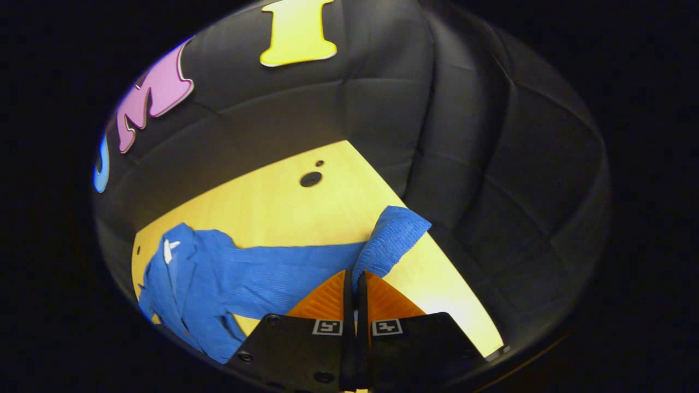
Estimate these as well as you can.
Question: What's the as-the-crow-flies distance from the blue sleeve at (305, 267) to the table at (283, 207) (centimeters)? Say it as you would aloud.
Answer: fifteen centimetres

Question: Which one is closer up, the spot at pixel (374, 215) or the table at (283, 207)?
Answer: the spot at pixel (374, 215)

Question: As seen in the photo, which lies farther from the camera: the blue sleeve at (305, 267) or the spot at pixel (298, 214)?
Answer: the spot at pixel (298, 214)

